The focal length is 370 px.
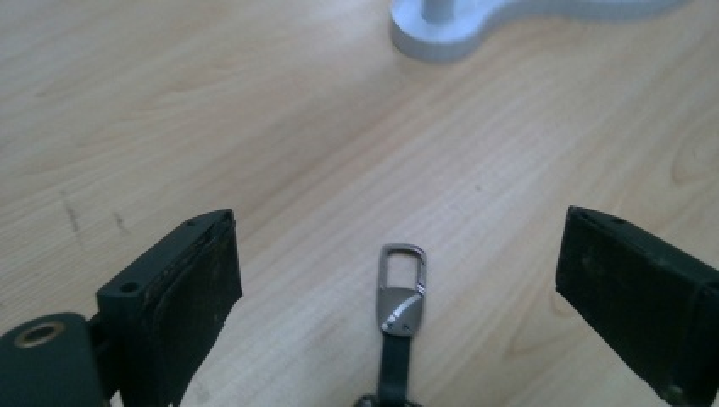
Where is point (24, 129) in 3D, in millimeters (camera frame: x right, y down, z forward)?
(-204, -45, 223)

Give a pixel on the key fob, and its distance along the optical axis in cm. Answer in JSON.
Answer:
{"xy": [399, 326], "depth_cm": 15.7}

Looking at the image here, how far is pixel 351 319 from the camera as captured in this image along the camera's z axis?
0.17 m

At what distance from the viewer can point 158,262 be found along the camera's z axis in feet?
0.22

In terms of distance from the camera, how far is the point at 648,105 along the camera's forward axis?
20.9 centimetres

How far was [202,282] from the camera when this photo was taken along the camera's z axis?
0.253 feet

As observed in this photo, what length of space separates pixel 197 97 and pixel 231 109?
0.98 inches

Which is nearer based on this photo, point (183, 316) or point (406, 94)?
point (183, 316)

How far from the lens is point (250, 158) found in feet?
0.68

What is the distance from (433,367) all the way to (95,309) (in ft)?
0.53

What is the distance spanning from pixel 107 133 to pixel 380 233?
0.17 meters

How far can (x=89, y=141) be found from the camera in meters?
0.22

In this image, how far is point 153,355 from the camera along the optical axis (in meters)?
0.06

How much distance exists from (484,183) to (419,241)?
0.05m

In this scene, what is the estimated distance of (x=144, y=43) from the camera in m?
0.25

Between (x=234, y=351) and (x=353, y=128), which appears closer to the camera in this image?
(x=234, y=351)

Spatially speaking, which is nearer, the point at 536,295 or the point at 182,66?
the point at 536,295

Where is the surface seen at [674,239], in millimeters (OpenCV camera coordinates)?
(151, 17, 175)
